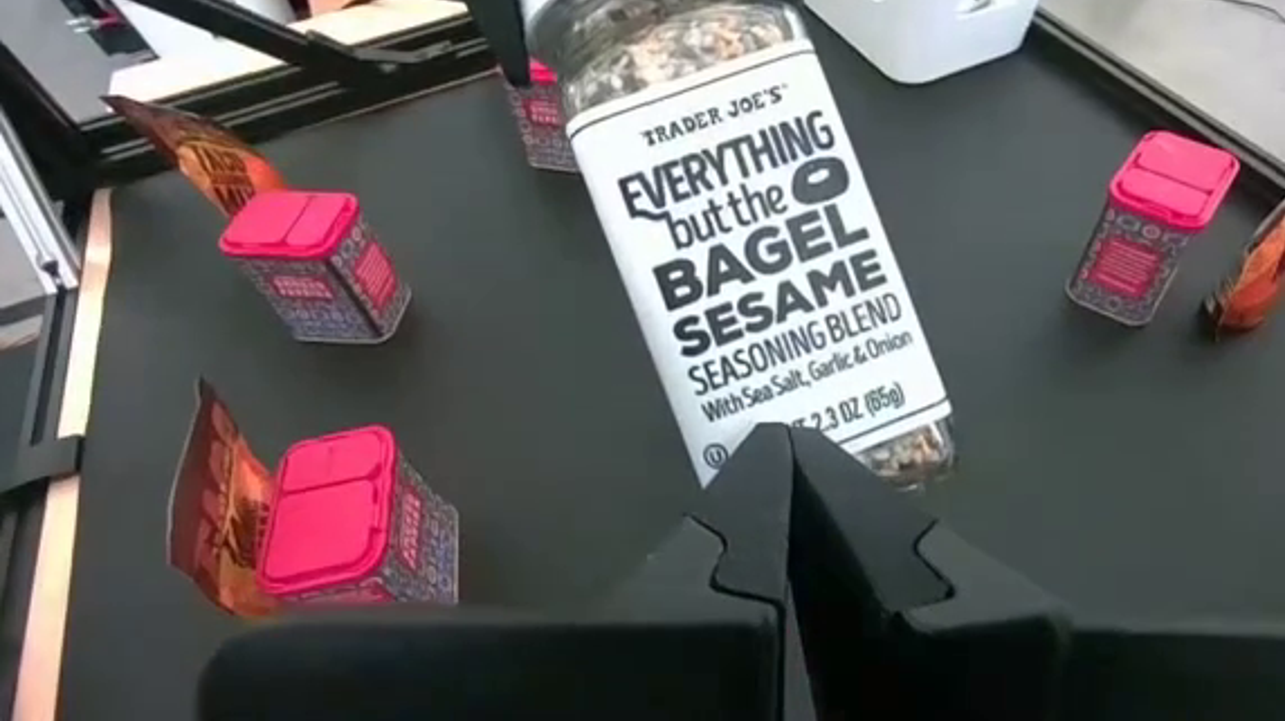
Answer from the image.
> For the pink box at 1171,185 to come early in a sideways sweep across the picture, which side should the sweep start on, left or right?
A. right
B. left
A.
> Which side, right or left, should the arm veer to avoid clipping the white bin at 910,30?
A. right
B. left
B.
